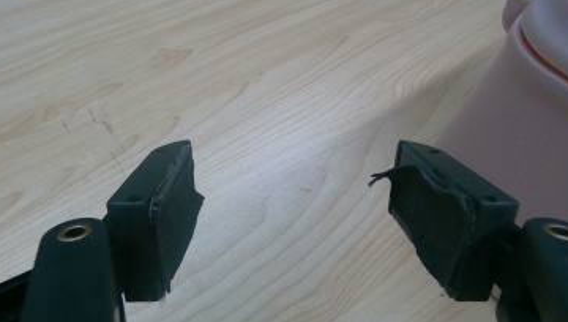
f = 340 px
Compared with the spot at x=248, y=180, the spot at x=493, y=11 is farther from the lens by 13.2 centimetres.
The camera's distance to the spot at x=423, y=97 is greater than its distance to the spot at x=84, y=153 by 5.5 centimetres.
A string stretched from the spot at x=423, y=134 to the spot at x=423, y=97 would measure 4.1 centimetres.
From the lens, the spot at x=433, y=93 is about 29.4 centimetres away.
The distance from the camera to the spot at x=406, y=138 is 26.5 centimetres.
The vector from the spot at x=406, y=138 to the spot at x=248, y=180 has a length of 12.5 centimetres.
